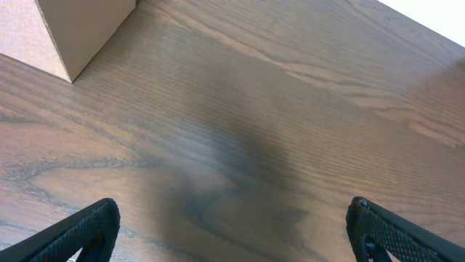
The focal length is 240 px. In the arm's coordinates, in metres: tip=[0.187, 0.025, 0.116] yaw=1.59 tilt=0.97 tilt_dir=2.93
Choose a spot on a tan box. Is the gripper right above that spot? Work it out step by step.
Tan box: pixel (55, 31)
Going straight down, the gripper lands at: (182, 239)
Gap right in the picture ≈ -0.120 m
Gap up in the picture ≈ 0.135 m
Picture right, in the arm's axes = (cos(yaw), sin(yaw)) = (cos(1.59), sin(1.59)) = (-0.019, 1.000)
Picture up, in the arm's axes = (-sin(yaw), cos(yaw)) = (-1.000, -0.019)
Move = gap right × picture right + gap up × picture up = -0.120 × (-0.019, 1.000) + 0.135 × (-1.000, -0.019) = (-0.133, -0.123) m
New position = tip + move = (0.187, 0.025) + (-0.133, -0.123) = (0.054, -0.098) m
Length of the move = √((-0.133)² + (-0.123)²) = 0.181 m
Lined up (within 0.02 m)? 0.181 ≥ 0.02, so no
